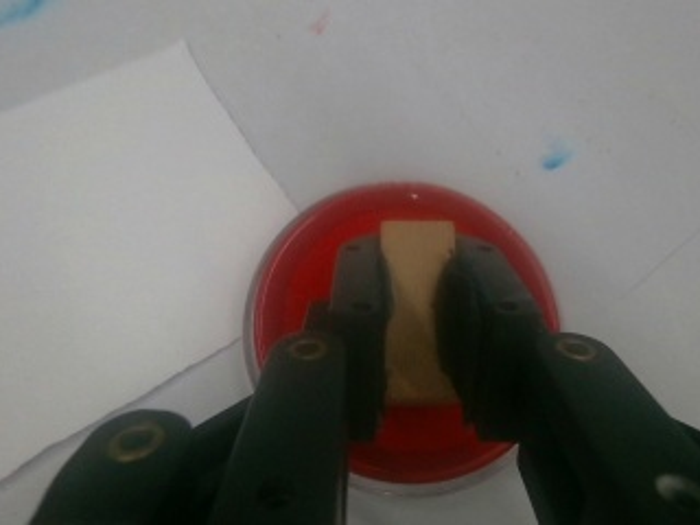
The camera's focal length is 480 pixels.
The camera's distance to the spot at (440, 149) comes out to 0.152m.
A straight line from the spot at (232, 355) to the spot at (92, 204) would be 0.062m long.
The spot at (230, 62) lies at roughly 0.164m from the camera.
